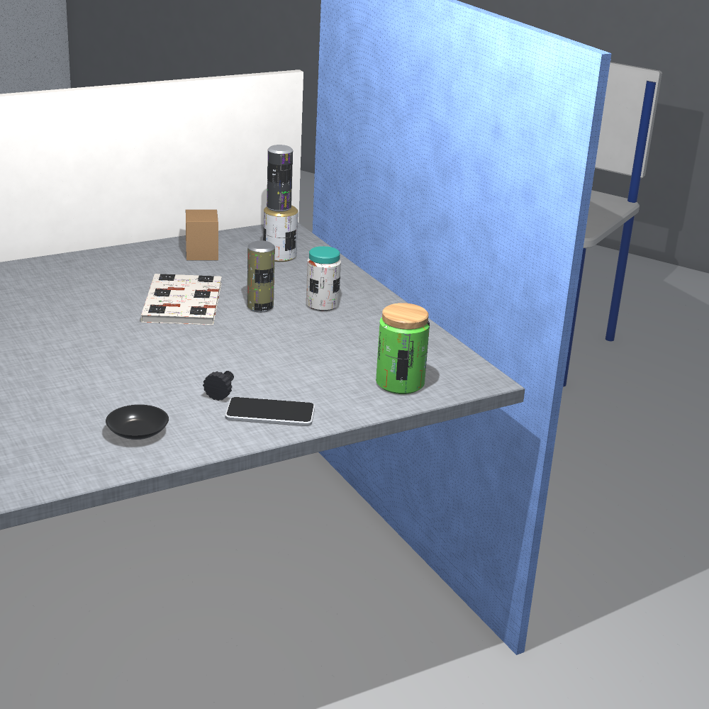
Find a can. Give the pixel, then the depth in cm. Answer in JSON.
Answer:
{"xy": [281, 232], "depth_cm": 258.8}

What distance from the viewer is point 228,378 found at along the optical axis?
6.716ft

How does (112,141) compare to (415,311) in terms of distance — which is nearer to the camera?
(415,311)

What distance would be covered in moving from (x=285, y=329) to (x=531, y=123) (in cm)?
60.6

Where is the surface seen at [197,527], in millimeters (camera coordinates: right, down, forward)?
(-363, 401, 2796)

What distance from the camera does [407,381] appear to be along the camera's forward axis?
2.096 meters

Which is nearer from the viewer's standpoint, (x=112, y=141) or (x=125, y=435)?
(x=125, y=435)

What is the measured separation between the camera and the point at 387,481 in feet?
9.235

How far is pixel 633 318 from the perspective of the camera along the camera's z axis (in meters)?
3.971

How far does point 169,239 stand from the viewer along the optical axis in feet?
8.870

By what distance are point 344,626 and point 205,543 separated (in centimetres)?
41.5

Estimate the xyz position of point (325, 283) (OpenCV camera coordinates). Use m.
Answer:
(-0.056, -0.138, 2.372)

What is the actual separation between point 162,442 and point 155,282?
0.601 metres

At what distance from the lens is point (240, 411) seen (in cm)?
201.3

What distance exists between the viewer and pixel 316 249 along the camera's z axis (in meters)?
2.382

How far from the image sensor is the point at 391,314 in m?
2.072

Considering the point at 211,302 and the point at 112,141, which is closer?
the point at 211,302

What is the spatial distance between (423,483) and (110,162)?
96.8 cm
